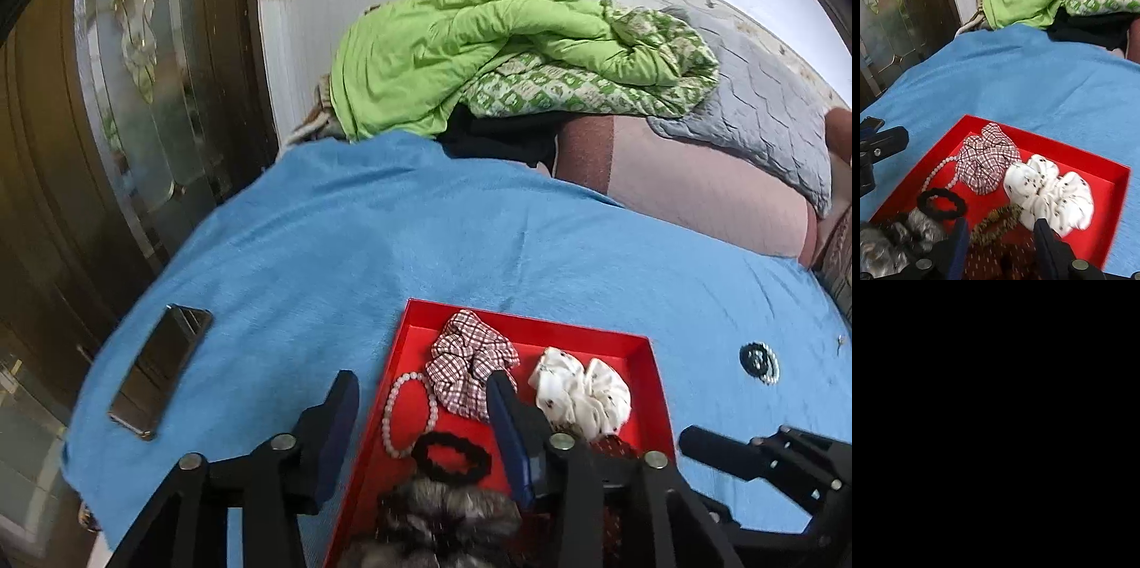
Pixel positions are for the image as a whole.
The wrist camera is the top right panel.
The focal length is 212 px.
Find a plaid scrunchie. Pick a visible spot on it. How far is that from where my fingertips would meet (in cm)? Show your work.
Where the fingertips would meet: at (1001, 226), depth ≈ 12.9 cm
Plaid scrunchie: at (986, 156), depth ≈ 24.1 cm
Forward = object depth - fingertip depth = 24.1 - 12.9 = 11.2 cm
Right of the fingertips ≈ -1.6 cm
Down from the fingertips ≈ -4.9 cm
Straight-line distance = sqrt(forward^2 + right^2 + down^2) = sqrt(11.2^2 + (-1.6)^2 + (-4.9)^2) = 12.3 cm
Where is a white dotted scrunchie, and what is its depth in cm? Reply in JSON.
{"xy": [1049, 195], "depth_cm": 20.3}
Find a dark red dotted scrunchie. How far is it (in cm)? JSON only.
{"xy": [1004, 275], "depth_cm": 14.6}
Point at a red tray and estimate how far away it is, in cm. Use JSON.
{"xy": [1114, 193], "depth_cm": 22.0}
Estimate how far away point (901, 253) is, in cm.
16.3
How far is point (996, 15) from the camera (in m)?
0.544
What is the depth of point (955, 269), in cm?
8.0
